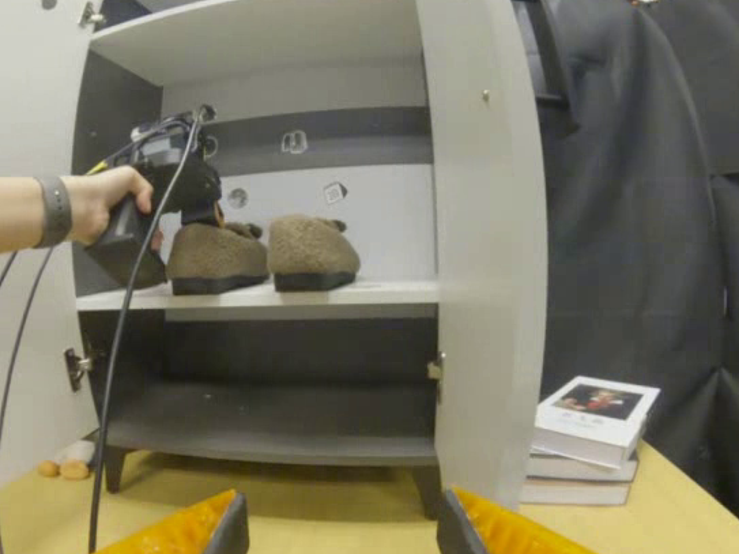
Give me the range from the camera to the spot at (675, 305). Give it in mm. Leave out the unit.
923
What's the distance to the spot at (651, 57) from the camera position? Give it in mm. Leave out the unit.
879
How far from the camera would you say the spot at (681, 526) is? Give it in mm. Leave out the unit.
361
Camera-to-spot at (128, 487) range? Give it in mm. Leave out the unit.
495
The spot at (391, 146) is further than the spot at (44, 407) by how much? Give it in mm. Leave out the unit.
327
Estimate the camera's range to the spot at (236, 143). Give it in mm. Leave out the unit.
734
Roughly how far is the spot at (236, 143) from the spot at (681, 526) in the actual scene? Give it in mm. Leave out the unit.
972
